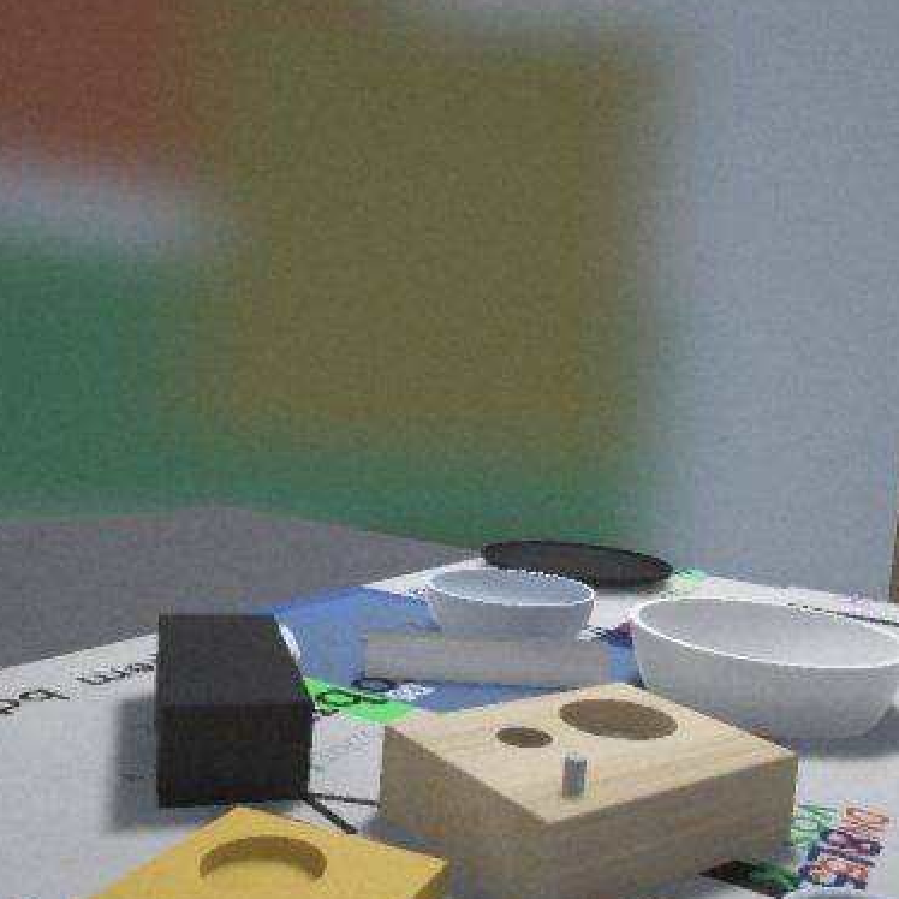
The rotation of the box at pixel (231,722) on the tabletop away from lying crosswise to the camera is 74°.
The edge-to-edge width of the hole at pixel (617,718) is 38 mm.
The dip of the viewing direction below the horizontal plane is 4°.
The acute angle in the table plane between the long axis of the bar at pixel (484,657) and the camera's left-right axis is 1°.
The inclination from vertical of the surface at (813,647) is 18°.
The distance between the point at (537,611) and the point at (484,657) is 41 mm.
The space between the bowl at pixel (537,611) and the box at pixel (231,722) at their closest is 97 mm.
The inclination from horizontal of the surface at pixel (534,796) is 1°.
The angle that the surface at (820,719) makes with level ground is 68°.
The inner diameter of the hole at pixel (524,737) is 17 mm.
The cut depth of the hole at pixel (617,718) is 11 mm.
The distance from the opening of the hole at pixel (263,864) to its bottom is 6 mm.
